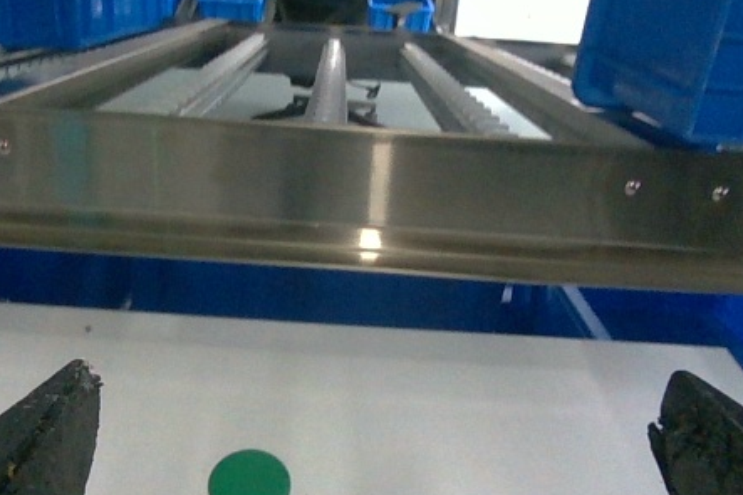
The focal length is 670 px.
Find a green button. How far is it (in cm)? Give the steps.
Pixel: (249, 479)
Opposite edges: (208, 485), (289, 485)
Apparent size = 289 - 208 = 81 px
True size ≈ 3.7 cm
Distance = focal length · true size / apparent size = 670 · 3.7 / 81 = 30.6 cm
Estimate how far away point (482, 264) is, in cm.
47.3
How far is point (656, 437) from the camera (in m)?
0.10
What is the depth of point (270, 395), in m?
0.47
